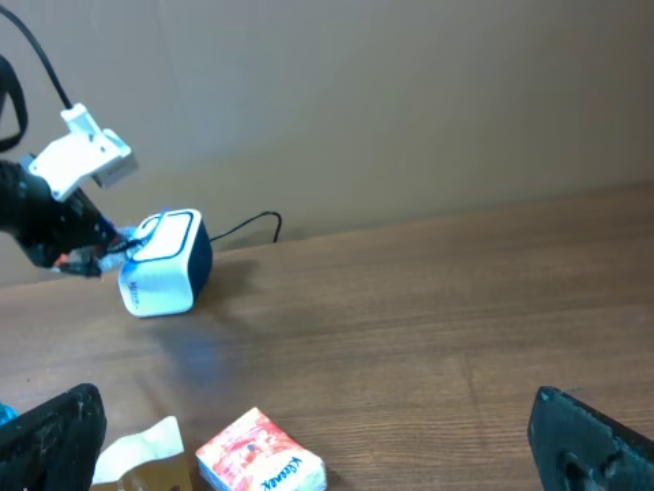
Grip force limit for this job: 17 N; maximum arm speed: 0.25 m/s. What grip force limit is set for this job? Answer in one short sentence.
The grip force limit is 17 N.
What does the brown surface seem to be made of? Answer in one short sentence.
It seems to be made of wood or a wood-look material.
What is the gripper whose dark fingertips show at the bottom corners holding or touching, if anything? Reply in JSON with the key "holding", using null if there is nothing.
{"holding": null}
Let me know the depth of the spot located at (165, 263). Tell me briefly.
It's 50.3 centimeters away.
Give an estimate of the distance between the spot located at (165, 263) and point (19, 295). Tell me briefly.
Around 33.3 centimeters, point to point.
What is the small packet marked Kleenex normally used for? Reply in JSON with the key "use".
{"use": "holding tissues for wiping the nose, face or hands"}
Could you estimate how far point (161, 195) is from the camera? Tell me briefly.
About 63.4 centimeters from the camera.
